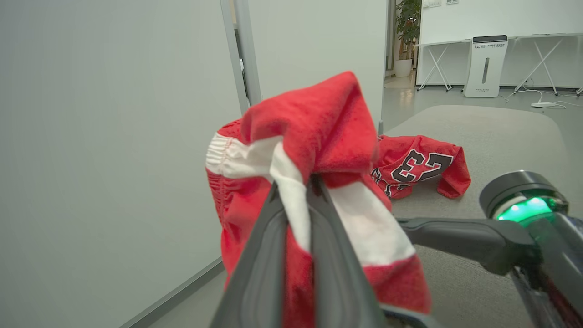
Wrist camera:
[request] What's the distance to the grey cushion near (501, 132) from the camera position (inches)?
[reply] 26.1 inches.
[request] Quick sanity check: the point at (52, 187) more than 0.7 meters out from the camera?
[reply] No.
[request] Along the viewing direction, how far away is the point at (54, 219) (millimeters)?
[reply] 393 millimeters.
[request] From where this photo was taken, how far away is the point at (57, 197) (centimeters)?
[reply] 39.1 centimeters.
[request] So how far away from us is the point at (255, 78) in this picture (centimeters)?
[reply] 66.4 centimeters.
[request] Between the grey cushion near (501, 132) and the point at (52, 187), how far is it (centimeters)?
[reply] 112.0 centimeters.
